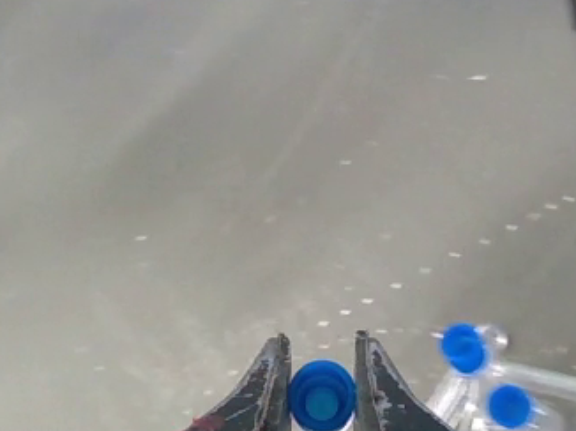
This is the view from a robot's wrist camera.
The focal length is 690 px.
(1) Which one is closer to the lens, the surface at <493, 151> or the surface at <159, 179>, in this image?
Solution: the surface at <493, 151>
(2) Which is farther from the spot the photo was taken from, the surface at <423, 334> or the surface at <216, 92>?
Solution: the surface at <216, 92>
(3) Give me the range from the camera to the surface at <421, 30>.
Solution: 36.3 cm
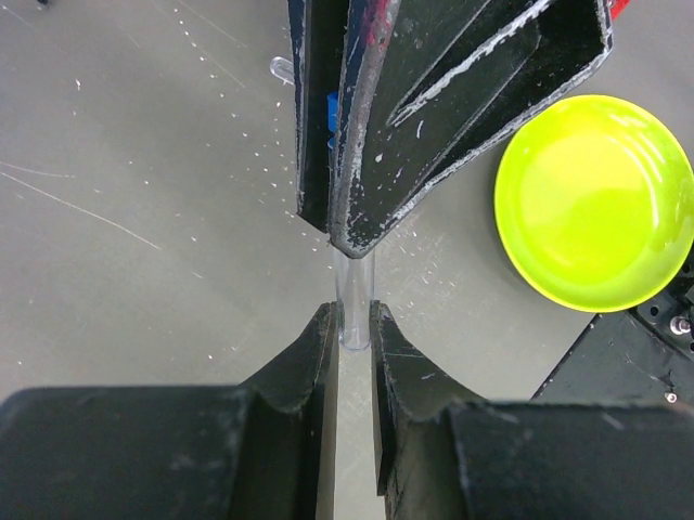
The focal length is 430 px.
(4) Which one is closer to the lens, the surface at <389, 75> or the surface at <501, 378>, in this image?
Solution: the surface at <389, 75>
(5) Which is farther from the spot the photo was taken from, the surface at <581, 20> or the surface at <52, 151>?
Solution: the surface at <52, 151>
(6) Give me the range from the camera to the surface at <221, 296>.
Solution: 28.0 cm
